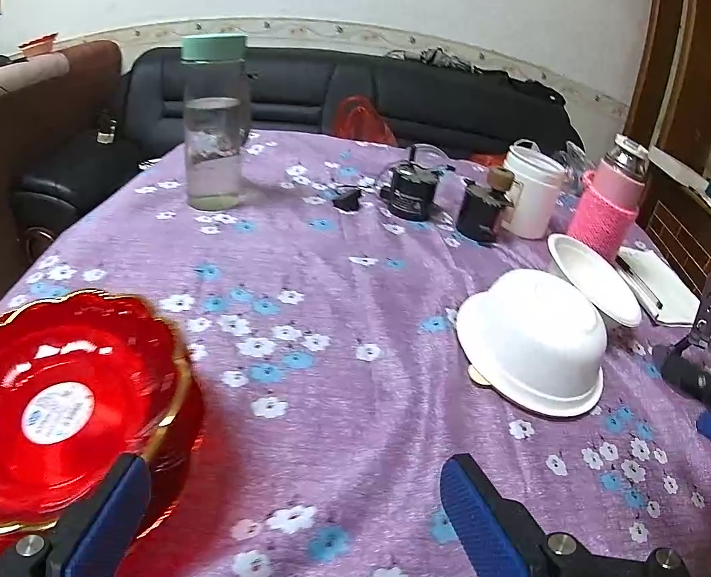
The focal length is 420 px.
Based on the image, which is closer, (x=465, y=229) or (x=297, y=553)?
(x=297, y=553)

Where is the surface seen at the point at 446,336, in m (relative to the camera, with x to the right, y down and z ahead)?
(0.078, 0.039, 0.346)

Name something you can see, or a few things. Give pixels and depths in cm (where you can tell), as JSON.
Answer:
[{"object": "purple floral tablecloth", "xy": [331, 362], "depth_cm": 30.3}, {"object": "clear water bottle", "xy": [215, 126]}]

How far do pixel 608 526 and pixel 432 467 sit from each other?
149mm

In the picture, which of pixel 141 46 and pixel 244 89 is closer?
pixel 244 89

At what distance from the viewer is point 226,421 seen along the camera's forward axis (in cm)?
24.5

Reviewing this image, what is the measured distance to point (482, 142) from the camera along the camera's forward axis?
58.43 inches

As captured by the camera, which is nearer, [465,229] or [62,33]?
[465,229]

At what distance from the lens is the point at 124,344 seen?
0.217 m

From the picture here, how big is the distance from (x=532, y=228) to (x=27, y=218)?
1431mm

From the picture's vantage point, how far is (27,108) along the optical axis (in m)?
0.960

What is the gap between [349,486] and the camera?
0.223 m

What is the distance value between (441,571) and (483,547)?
5.70 inches

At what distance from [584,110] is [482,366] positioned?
6.111 ft

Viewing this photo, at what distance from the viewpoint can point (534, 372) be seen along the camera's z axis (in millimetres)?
292

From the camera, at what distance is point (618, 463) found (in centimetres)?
26.8

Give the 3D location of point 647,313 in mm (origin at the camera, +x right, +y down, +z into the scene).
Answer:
(397, 18, 457)

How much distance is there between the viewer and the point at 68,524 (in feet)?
0.198
